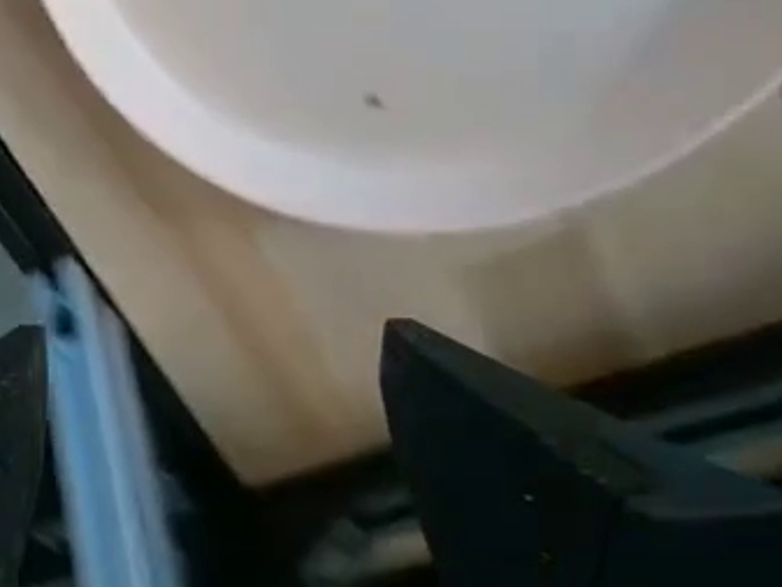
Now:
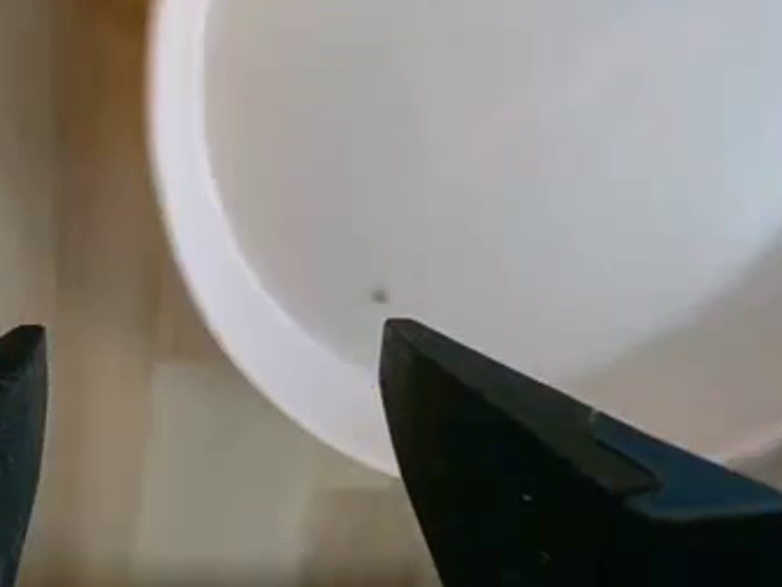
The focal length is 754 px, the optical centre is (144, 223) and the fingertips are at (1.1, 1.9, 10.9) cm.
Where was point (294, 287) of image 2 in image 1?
[306, 129]
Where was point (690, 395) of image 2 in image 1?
[728, 40]
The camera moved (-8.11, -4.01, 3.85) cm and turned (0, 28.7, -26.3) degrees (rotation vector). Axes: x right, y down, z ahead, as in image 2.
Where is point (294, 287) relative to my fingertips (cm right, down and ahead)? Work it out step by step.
In image 1: (306, 129)
Lens distortion: small
Without the rotation = (306, 129) rotated by (0, -28.7, 26.3) degrees = (-41, 123)
Disparity in x = -41 - 294 = -335 px
Pixels from centre = -41 - 144 = -185 px
Depth = (focal length × move right - pixels from centre × move ahead) / disparity = (754 × (-8.11) - (-185) × 3.85) / (-335) = (-6114.94 - (-712.25)) / (-335) = -5402.69 / (-335) = 16.1 cm
Right of the camera = (x - centre x) × depth / focal length = (294 - 144) × 16.1 / 754 = 3.2 cm
Down from the camera = (y - centre y) × depth / focal length = (287 - 223) × 16.1 / 754 = 1.4 cm
Offset = (right, down, depth) - fingertips = (3.2, 1.4, 16.1) - (1.1, 1.9, 10.9) = (2.1, -0.5, 5.2) cm
Between the fingers? no
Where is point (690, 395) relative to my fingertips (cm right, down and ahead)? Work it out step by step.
In image 1: (728, 40)
Lens distortion: small
Without the rotation = (728, 40) rotated by (0, -28.7, 26.3) degrees = (288, 223)
Disparity in x = 288 - 690 = -402 px
Pixels from centre = 288 - 144 = 144 px
Depth = (focal length × move right - pixels from centre × move ahead) / disparity = (754 × (-8.11) - 144 × 3.85) / (-402) = (-6114.94 - 554.4) / (-402) = -6669.34 / (-402) = 16.6 cm
Right of the camera ≈ 12.2 cm
Down from the camera ≈ 3.8 cm
Offset = (right, down, depth) - fingertips = (12.2, 3.8, 16.6) - (1.1, 1.9, 10.9) = (11.1, 1.9, 5.7) cm
Between the fingers? no
